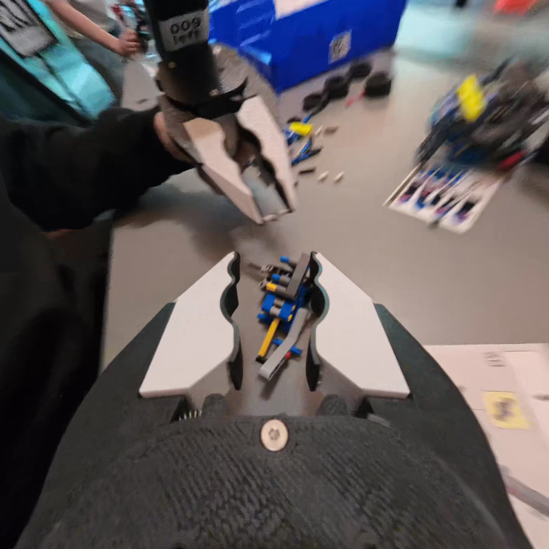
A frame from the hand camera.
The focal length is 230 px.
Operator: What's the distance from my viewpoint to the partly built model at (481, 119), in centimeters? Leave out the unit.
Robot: 21.6
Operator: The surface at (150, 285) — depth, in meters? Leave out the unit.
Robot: 0.256
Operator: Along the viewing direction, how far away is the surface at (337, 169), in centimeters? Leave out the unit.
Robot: 29.9
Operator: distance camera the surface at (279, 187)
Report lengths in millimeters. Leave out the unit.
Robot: 191
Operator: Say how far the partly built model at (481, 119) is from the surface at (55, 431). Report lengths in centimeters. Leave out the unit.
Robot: 45.2
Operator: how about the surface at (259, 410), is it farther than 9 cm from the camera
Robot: Yes
